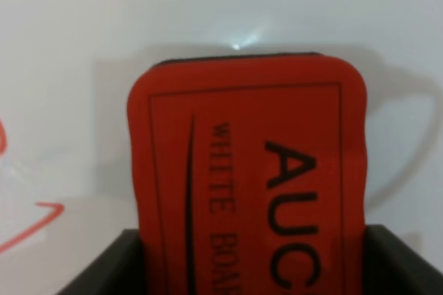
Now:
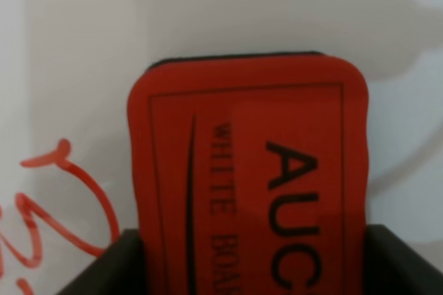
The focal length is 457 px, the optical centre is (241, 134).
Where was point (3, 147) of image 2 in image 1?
out of view
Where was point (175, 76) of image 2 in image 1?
moved
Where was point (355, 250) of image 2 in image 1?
moved
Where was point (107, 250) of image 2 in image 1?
on the gripper
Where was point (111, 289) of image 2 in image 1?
on the gripper
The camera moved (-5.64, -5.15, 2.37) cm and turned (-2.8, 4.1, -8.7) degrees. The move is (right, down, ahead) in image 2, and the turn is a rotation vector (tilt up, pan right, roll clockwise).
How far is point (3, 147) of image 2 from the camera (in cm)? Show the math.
In image 1: out of view, so can't triangulate
Depth by eye ~ 12.5 cm
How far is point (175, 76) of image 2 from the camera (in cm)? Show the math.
In image 1: it moved, so can't triangulate
Depth by eye ~ 10.2 cm
